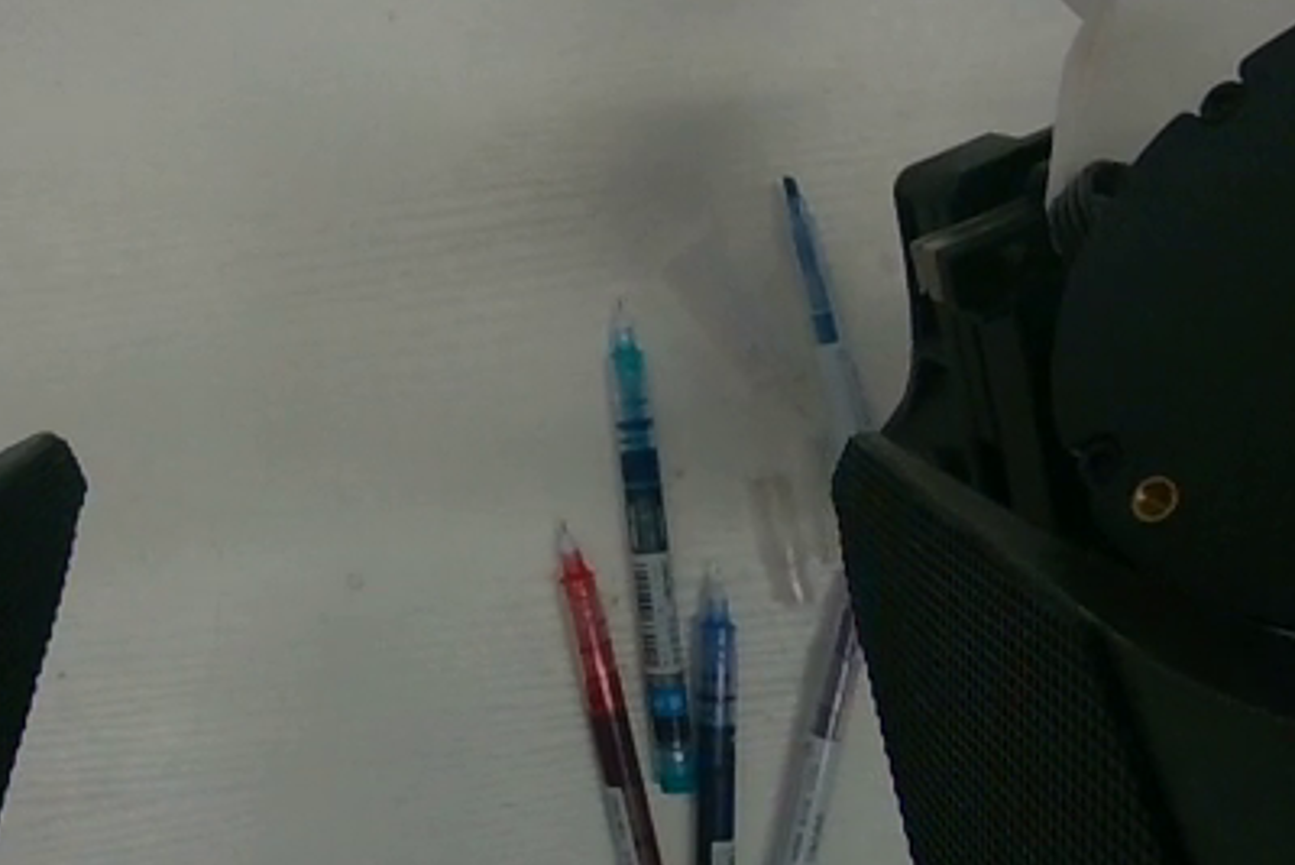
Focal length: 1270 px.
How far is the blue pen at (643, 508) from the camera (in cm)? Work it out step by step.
Actual size ~ 12.2 cm
Opposite edges: (619, 306), (678, 791)
Size in the image = sqrt((678 - 619)**2 + (791 - 306)**2) = 489 px
Distance = focal length * actual size / size in the image = 1270 * 12.2 / 489 = 31.7 cm
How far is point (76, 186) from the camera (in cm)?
31.7
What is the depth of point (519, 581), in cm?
31.8
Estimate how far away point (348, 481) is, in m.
0.32
